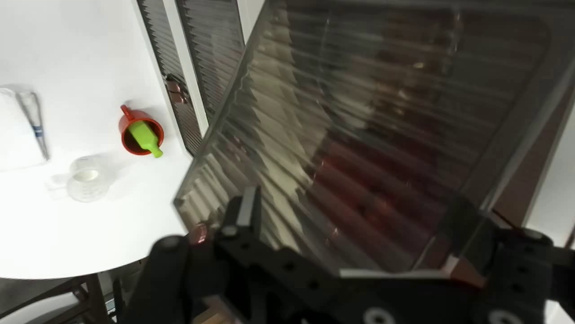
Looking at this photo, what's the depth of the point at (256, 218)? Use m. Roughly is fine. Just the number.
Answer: 0.13
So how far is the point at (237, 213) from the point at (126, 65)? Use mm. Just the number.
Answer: 758
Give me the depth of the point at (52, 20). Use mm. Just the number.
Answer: 655
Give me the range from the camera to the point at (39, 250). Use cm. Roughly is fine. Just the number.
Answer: 82
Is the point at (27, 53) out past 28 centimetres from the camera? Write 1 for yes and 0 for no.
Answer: 1
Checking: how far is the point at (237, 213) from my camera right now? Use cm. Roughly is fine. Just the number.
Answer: 13
